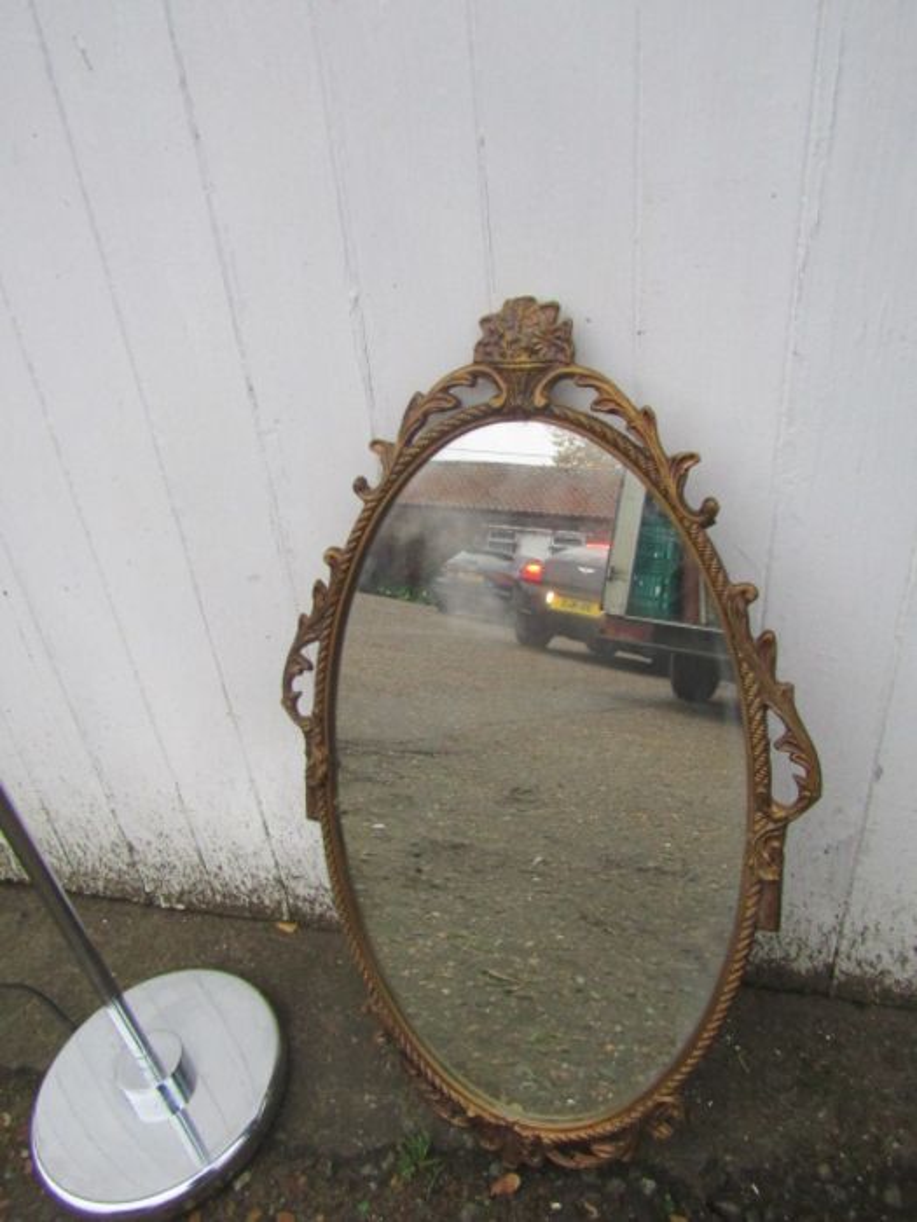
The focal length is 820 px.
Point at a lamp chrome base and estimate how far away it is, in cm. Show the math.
Pixel: (166, 1116)
Opposite edges: (53, 1196), (266, 1002)
Span in the image = √((266 − 53)² + (1196 − 1002)²) = 288 px
Real span ≈ 27.3 cm
Distance = focal length × real span / span in the image = 820 × 27.3 / 288 = 77.7 cm
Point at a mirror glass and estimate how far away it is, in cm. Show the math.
Pixel: (540, 772)
Opposite edges: (514, 426), (566, 1118)
Span in the image = √((566 − 514)² + (1118 − 426)²) = 694 px
Real span ≈ 54.4 cm
Distance = focal length × real span / span in the image = 820 × 54.4 / 694 = 64.3 cm
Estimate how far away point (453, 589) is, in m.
0.617
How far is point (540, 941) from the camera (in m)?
0.694
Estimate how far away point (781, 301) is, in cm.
56.8
